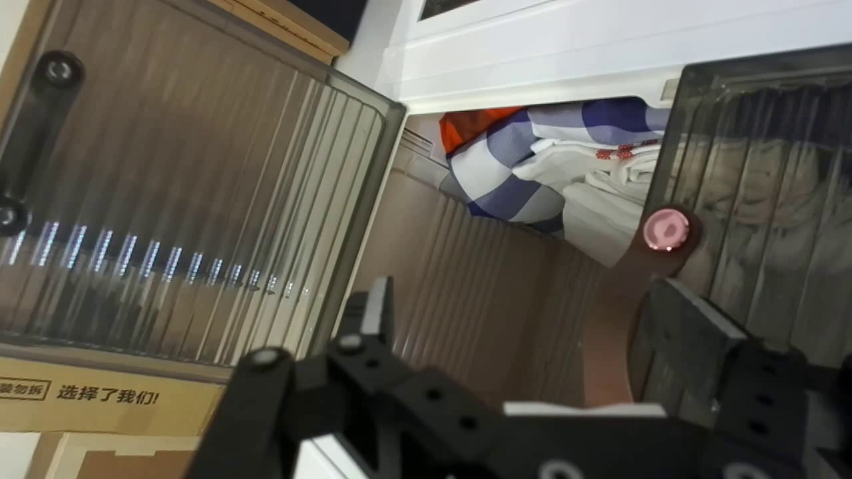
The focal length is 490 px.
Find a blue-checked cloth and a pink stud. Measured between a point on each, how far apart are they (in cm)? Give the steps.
Blue-checked cloth: pixel (614, 122), depth ~ 26.8 cm
Pink stud: pixel (667, 223), depth ~ 16.5 cm
Difference across the image ~ 6.3 cm
Depth difference = 26.8 - 16.5 = 10.3 cm
Distance = sqrt(difference across the image**2 + depth difference**2) = sqrt(6.3**2 + 10.3**2) = 12.1 cm
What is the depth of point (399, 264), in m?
0.40
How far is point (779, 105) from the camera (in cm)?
15.5
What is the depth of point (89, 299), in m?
0.26
